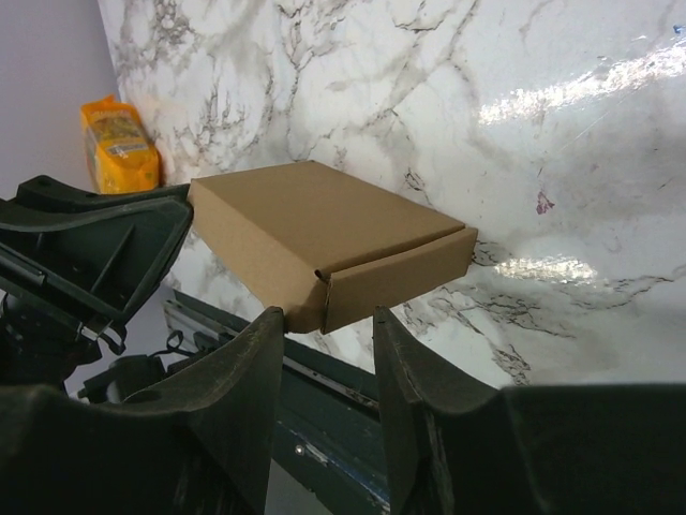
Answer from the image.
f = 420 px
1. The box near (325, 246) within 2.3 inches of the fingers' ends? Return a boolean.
True
